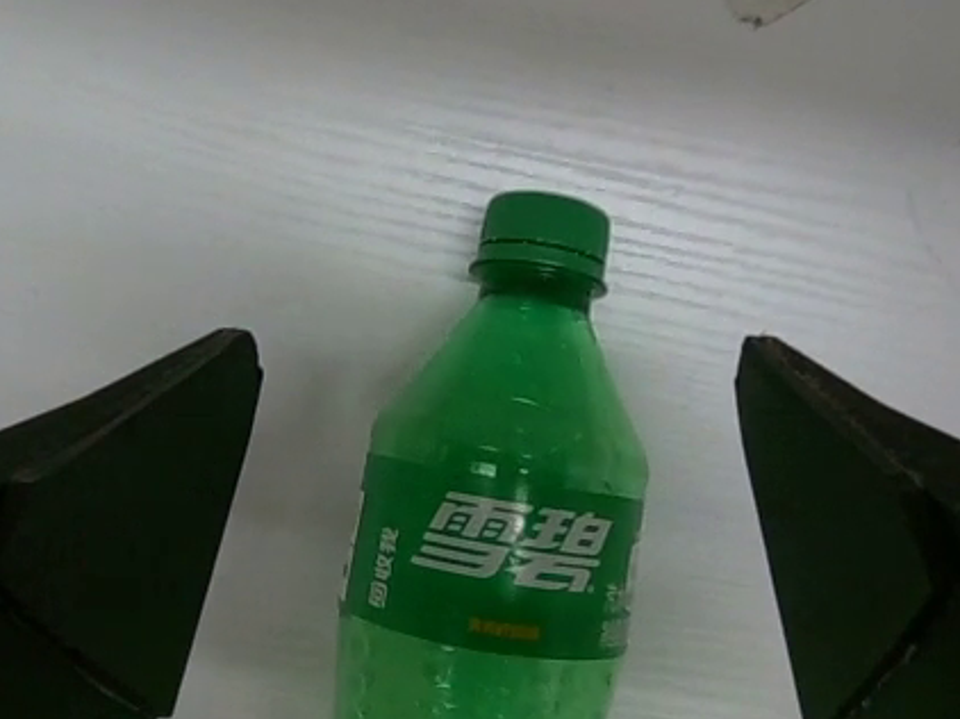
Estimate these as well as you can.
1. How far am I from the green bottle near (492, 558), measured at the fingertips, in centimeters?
4.4
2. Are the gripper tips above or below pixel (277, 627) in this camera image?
above
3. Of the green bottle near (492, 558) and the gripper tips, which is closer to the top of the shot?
the gripper tips
